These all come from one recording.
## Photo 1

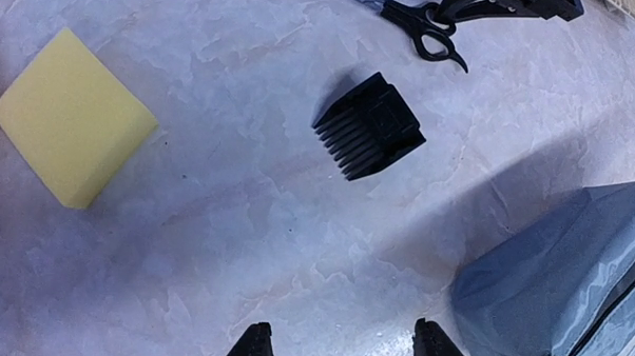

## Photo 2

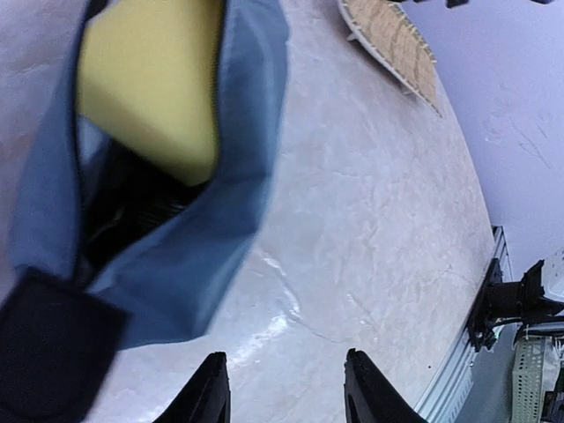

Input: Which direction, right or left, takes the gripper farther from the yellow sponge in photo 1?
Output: right
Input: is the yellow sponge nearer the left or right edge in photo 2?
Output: left
